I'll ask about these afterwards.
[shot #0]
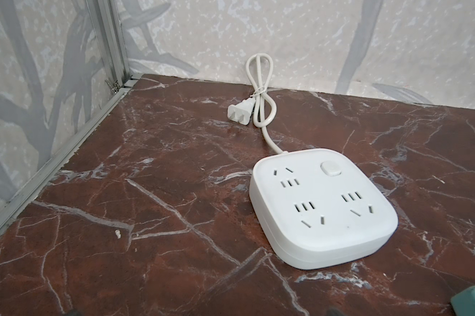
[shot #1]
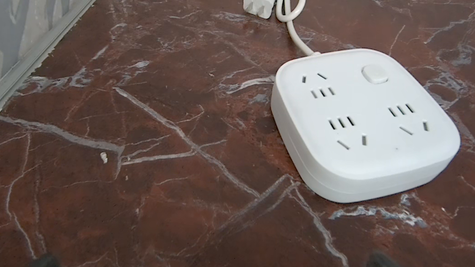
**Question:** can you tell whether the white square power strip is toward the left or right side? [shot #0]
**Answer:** right

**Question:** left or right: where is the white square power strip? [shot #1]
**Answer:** right

